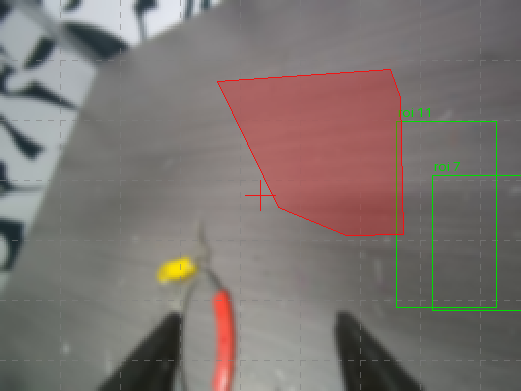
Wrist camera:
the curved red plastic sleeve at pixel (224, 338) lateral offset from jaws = left by 3 cm
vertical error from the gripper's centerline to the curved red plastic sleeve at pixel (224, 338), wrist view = down by 12 cm
